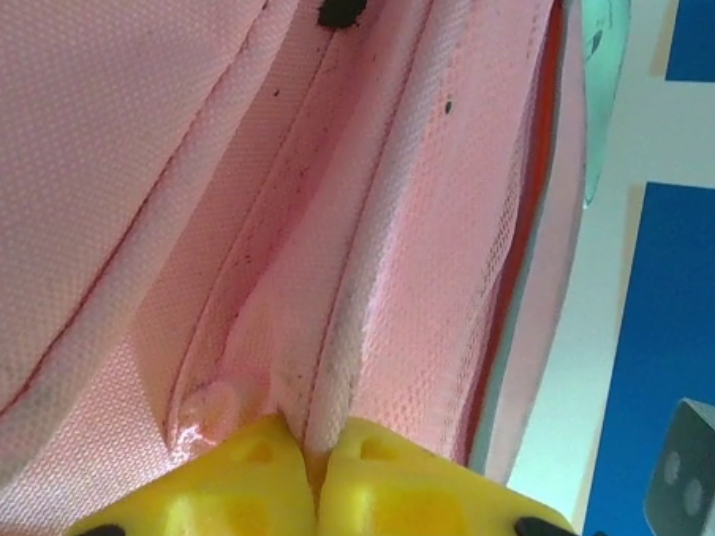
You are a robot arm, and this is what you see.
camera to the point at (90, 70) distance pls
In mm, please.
70 mm
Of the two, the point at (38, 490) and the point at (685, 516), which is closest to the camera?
the point at (38, 490)
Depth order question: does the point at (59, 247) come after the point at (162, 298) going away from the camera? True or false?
false
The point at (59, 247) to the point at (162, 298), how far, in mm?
25 mm
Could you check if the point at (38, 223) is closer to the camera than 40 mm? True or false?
false
